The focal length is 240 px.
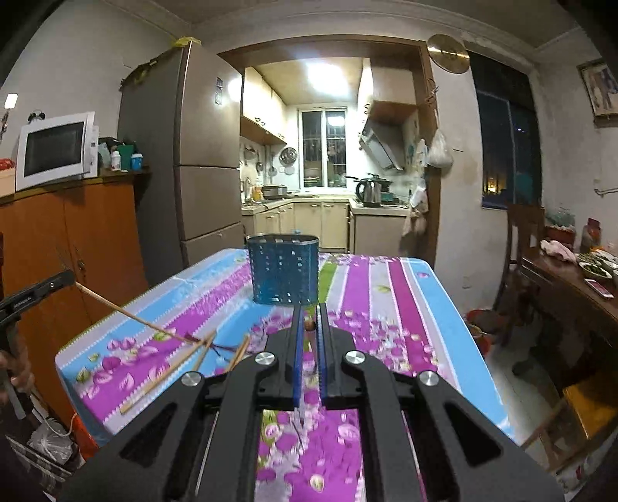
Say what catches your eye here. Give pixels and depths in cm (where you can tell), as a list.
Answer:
- blue perforated utensil holder (284,270): 47.5 cm
- fridge (201,162): 103.2 cm
- orange cabinet (70,247)
- microwave (56,149)
- dark side table (572,278)
- striped floral cloth (394,309): 46.9 cm

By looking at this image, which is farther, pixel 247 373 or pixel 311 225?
pixel 311 225

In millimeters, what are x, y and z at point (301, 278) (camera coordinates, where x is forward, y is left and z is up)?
(474, 19, -46)

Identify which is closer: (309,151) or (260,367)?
(260,367)

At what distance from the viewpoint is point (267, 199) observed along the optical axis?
10.352 feet

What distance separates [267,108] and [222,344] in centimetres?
283.5

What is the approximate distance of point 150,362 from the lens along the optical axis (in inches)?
11.72

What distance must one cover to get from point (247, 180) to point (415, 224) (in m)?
2.21

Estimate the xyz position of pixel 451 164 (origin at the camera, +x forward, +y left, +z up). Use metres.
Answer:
(1.300, -0.947, 0.611)

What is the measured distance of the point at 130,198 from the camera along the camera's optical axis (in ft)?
2.83

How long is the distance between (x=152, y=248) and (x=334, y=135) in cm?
330.0

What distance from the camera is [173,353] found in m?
0.33

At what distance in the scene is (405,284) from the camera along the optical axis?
586mm

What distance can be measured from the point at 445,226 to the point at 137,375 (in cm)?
171.1

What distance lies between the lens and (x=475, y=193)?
1.33 metres

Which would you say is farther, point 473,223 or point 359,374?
point 473,223

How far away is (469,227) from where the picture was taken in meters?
1.41

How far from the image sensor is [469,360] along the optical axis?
0.961ft
